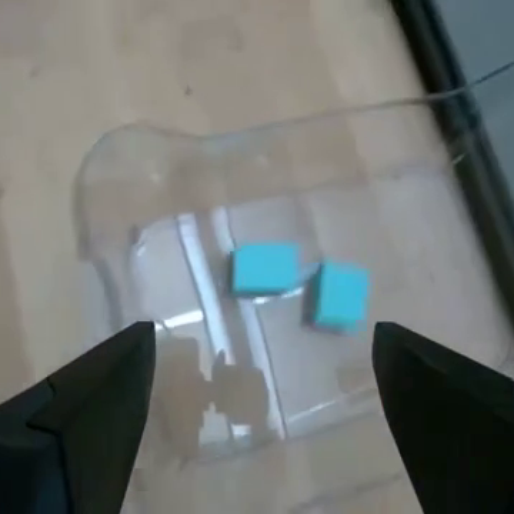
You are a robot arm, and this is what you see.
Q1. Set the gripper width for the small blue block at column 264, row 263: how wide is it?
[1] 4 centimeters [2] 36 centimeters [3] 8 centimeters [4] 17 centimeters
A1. 1

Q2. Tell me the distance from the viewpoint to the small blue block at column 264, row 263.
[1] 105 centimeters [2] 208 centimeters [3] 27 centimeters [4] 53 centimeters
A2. 3

